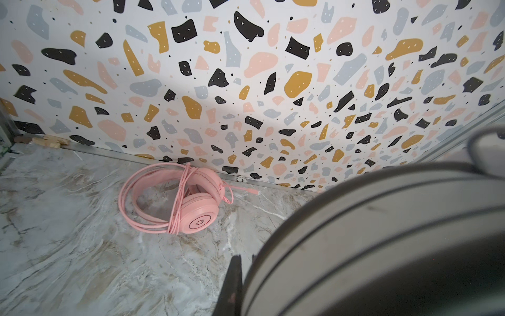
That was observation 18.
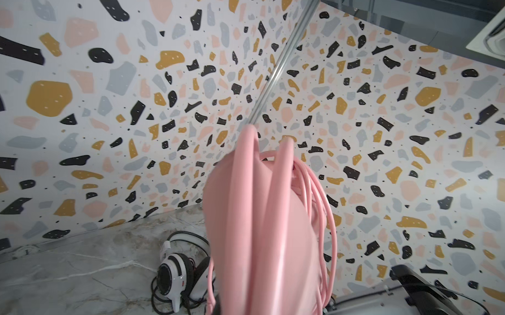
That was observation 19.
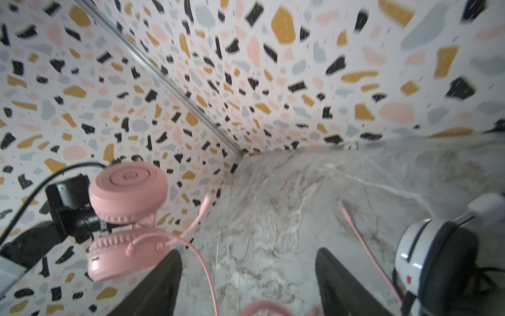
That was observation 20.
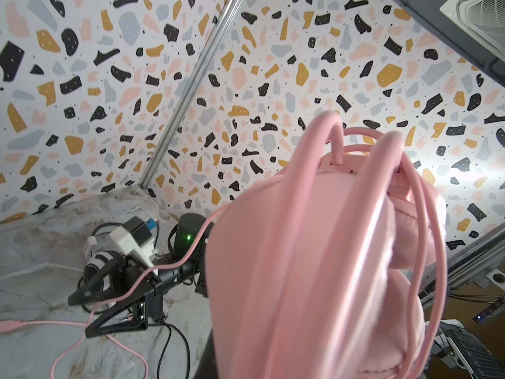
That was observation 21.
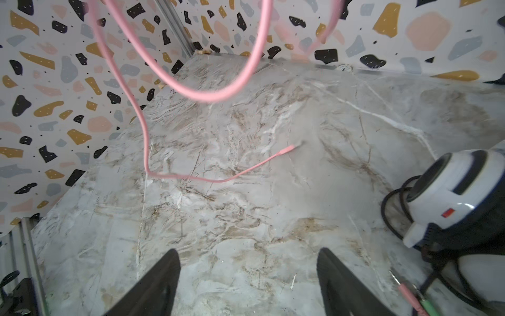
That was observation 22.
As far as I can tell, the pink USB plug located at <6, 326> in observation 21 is 33.0 cm from the camera.
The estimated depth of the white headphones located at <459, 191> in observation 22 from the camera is 16.2 cm.
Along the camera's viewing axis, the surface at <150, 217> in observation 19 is 65.1 cm out.
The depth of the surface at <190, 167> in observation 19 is 71.2 cm.
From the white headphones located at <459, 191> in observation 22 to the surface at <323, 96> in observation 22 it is 26.6 cm.
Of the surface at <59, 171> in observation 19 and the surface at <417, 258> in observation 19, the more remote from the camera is the surface at <417, 258> in observation 19.
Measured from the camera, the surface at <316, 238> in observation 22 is 25.7 cm away.
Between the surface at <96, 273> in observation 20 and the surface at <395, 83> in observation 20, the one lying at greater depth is the surface at <395, 83> in observation 20.
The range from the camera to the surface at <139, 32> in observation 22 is 57.8 cm.
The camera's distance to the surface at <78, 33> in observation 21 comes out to 37.8 cm.
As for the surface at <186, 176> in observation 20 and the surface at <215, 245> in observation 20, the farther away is the surface at <186, 176> in observation 20.
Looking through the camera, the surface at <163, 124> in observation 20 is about 79.2 cm away.
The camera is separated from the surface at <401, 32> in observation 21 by 65.8 cm.
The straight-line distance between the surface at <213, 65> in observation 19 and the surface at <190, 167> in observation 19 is 35.6 cm.
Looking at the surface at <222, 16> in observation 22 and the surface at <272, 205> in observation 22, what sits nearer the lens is the surface at <272, 205> in observation 22.
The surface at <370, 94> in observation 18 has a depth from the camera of 46.0 cm.
